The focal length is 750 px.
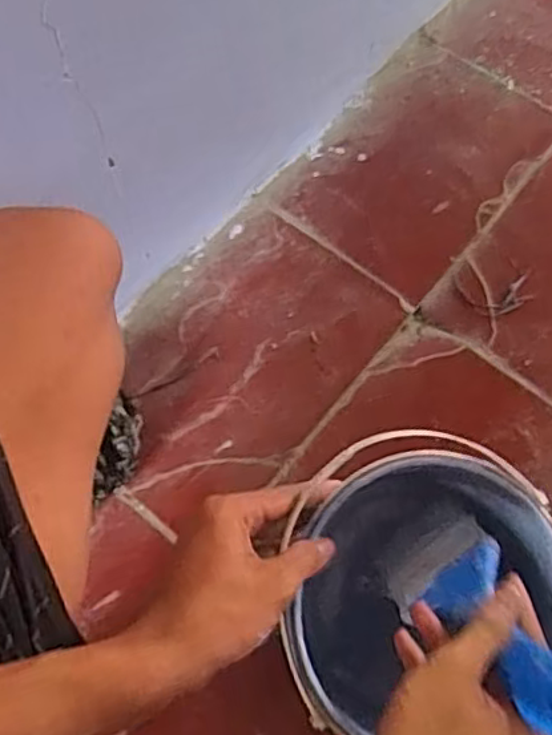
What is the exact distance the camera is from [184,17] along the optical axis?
59.4cm

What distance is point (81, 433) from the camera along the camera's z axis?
47.8cm

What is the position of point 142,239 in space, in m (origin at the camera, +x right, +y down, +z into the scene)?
(-0.125, -0.126, 0.730)

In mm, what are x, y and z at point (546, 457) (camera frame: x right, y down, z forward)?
(257, 83, 708)

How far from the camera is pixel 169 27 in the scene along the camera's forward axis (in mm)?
587

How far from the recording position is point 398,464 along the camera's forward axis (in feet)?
1.646

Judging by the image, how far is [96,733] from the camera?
0.389 meters

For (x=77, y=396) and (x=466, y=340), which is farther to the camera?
(x=466, y=340)

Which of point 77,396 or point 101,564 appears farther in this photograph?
point 101,564

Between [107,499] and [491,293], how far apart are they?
1.415 ft

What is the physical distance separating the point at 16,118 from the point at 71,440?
20.8 centimetres

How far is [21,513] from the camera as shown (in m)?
0.436

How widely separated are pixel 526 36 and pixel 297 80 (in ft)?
1.191

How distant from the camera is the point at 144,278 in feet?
2.584

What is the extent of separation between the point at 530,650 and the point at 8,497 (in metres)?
0.286

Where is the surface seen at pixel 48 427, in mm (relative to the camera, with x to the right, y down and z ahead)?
(-131, 31, 469)

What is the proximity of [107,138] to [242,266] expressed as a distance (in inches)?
9.70

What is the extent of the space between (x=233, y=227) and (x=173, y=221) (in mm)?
99

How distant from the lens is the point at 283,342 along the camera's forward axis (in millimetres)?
777

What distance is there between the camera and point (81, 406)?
0.482m
